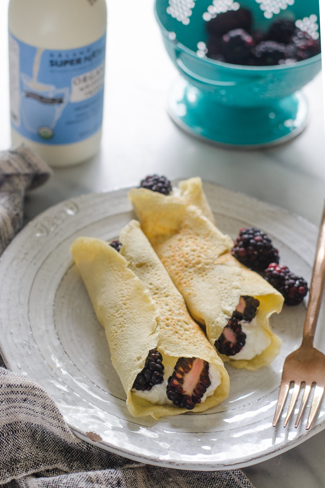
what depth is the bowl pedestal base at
57 centimetres
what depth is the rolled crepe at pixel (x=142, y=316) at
41 centimetres
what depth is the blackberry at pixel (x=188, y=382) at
39 centimetres
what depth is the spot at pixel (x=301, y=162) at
57 centimetres
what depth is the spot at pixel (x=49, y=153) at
53 centimetres
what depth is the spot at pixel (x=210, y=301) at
42 centimetres
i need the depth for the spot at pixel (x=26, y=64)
47 centimetres
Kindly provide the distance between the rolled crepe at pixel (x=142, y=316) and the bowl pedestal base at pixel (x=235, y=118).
22 centimetres
